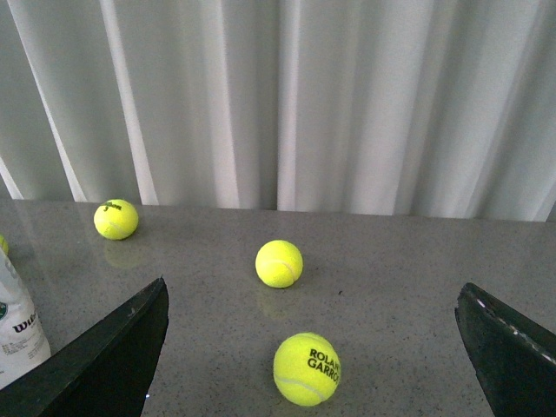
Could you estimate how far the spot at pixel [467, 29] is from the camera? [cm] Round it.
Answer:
About 55 cm from the camera.
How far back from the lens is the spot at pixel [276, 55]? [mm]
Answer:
The spot at pixel [276, 55] sits about 573 mm away.
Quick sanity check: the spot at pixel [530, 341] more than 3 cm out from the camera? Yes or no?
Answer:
yes
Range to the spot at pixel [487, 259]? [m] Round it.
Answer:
Estimated at 0.57 m.
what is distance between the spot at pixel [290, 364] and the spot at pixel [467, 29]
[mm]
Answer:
Somewhere around 568 mm.
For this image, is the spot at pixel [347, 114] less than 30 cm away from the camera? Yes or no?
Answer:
no
